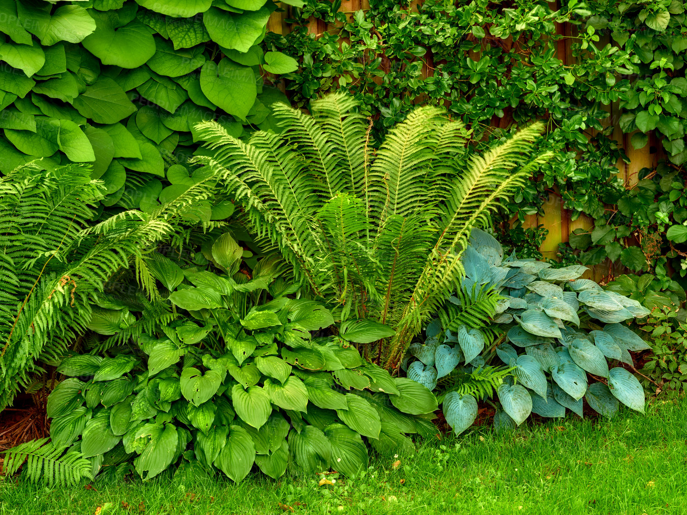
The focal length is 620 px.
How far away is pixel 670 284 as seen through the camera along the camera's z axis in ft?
12.5

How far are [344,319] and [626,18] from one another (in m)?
2.55

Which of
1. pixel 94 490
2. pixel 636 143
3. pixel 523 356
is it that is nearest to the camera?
pixel 94 490

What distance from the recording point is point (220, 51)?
3120mm

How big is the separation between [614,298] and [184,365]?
2.11m

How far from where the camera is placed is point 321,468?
7.93ft

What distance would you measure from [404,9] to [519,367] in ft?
6.93

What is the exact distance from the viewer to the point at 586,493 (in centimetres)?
217

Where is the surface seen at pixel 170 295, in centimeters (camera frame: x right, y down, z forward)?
(-73, 16, 264)

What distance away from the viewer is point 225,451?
92.5 inches

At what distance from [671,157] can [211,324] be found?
2.97 metres

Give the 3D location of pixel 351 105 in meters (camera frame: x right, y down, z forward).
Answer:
(0.04, -0.78, 3.18)

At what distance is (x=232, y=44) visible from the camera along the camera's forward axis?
2960 mm

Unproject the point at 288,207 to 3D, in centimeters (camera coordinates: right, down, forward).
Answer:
(-26, -24, 295)

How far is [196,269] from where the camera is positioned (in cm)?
303

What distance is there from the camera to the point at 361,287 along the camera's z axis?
295 centimetres

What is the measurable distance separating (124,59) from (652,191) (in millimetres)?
3157

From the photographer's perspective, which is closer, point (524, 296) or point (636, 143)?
point (524, 296)

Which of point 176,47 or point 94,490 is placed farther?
point 176,47

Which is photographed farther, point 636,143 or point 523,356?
point 636,143

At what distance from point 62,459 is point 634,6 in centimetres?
380

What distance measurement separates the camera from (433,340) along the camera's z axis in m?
3.06

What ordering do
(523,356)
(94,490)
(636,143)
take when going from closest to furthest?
(94,490)
(523,356)
(636,143)
